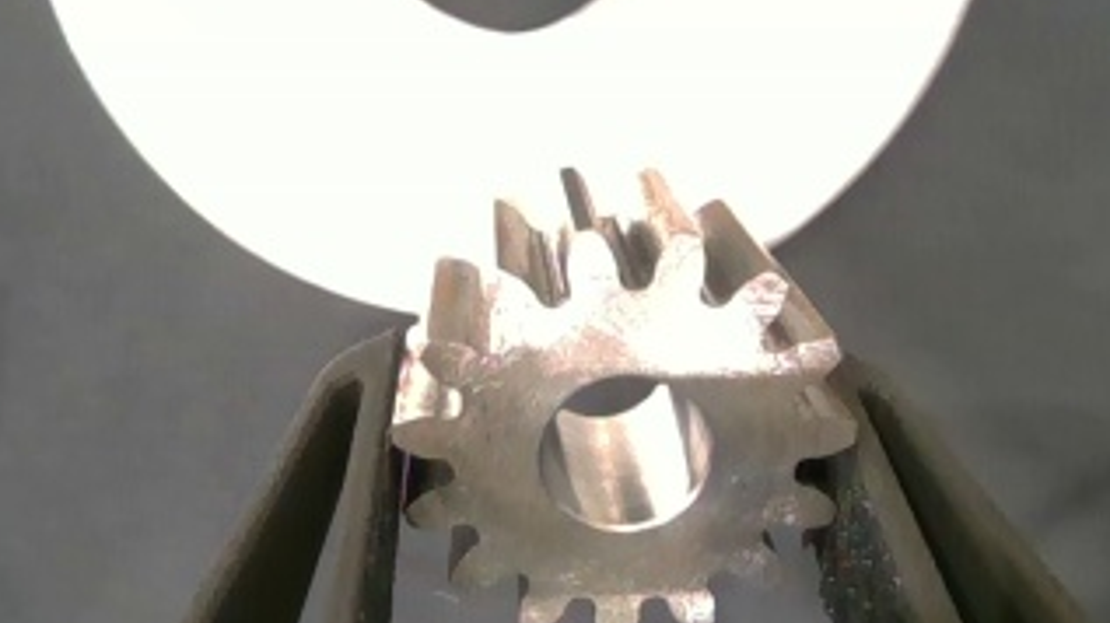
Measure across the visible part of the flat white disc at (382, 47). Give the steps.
True span ≈ 13.2 cm
Edge pixels: (71, 47), (947, 47)
Apparent span = 947 − 71 = 876 px
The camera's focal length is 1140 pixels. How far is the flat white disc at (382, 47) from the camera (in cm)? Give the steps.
Distance = focal length × true span ÷ apparent span = 1140 × 13.2 ÷ 876 = 17.2 cm
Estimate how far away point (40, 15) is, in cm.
17.5
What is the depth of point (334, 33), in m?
0.17
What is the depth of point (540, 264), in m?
0.10
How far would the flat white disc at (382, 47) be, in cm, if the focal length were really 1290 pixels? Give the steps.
Distance = focal length × true span ÷ apparent span = 1290 × 13.2 ÷ 876 = 19.4 cm
